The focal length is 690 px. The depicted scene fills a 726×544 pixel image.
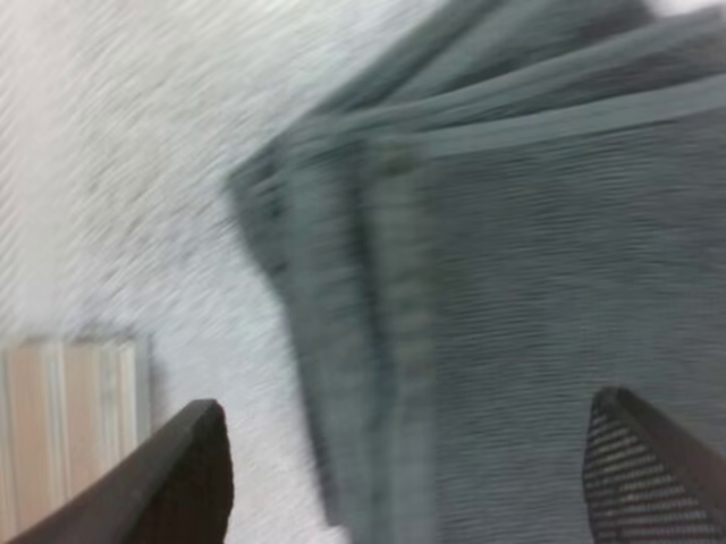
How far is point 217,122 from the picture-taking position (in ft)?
0.811

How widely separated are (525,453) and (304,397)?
85mm

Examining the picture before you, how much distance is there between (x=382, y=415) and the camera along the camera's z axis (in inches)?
8.98

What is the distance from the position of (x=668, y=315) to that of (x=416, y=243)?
0.082 metres

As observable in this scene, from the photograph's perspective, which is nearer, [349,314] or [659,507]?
[659,507]

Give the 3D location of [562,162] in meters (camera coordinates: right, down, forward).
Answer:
(0.057, -0.038, 0.214)

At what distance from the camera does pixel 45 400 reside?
254 mm

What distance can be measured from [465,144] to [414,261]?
3.9cm

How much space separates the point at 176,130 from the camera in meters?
0.248

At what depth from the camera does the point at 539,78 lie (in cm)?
21.2

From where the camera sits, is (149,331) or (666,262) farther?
(149,331)

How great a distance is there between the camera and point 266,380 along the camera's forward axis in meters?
0.261

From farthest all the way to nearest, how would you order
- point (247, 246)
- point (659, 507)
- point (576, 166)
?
point (247, 246) → point (576, 166) → point (659, 507)

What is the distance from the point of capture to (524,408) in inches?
8.77

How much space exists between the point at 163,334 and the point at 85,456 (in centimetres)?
5.3

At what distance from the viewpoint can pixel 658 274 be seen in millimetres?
215

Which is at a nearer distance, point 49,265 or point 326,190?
point 326,190

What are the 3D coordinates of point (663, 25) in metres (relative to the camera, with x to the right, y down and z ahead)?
(0.085, -0.077, 0.207)

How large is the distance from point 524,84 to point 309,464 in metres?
0.158

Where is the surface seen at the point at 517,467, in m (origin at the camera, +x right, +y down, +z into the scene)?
(0.046, 0.060, 0.228)

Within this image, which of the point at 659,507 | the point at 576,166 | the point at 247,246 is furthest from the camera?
the point at 247,246

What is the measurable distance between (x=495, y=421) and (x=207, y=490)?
145mm

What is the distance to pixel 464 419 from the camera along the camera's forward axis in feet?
0.746
